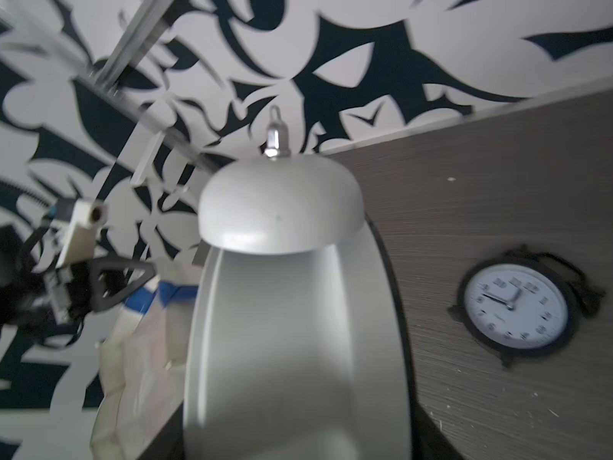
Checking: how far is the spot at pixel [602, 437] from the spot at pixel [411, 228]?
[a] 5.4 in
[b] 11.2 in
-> b
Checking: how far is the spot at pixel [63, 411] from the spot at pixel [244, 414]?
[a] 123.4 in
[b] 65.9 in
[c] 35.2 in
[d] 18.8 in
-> c
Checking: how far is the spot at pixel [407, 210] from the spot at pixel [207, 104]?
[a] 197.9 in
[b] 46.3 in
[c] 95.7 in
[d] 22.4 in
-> d
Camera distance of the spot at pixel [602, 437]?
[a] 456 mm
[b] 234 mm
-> b
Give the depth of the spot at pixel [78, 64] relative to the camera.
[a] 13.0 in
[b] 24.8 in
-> b
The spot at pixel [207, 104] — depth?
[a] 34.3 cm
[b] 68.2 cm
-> b
